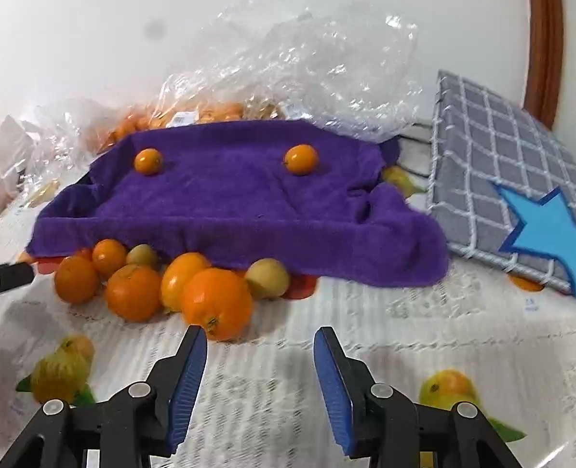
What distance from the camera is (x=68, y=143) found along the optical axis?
1.193ft

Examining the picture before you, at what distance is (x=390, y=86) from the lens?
312 millimetres

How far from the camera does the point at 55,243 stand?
23.2 cm

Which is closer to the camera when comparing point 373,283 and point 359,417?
point 359,417

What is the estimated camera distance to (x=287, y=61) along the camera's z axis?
385 mm

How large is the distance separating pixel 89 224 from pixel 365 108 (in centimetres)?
32.6

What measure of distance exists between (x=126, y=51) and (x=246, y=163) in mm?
407

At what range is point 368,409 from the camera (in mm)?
69

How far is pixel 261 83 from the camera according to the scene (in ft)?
1.369

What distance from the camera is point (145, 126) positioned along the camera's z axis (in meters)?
0.462

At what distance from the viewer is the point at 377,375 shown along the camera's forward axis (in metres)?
0.149

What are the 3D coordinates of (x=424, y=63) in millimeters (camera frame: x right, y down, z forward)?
(250, -308, 430)

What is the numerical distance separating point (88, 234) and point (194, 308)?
0.482 feet

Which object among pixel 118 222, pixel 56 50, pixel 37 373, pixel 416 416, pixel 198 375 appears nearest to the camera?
pixel 416 416

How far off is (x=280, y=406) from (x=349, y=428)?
8.8 cm

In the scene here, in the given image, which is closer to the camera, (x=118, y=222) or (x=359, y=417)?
(x=359, y=417)

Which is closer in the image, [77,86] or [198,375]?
[198,375]

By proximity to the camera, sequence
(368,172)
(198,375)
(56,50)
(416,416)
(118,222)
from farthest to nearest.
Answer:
(56,50) > (368,172) > (118,222) > (198,375) > (416,416)

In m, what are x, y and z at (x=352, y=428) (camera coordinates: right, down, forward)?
(0.017, 0.048, 0.062)

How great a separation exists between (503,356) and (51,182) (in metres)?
0.574

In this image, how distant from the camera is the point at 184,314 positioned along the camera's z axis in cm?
16.0

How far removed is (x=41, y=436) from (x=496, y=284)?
0.267m

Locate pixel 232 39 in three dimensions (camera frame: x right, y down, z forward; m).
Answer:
(-0.081, -0.319, 0.404)
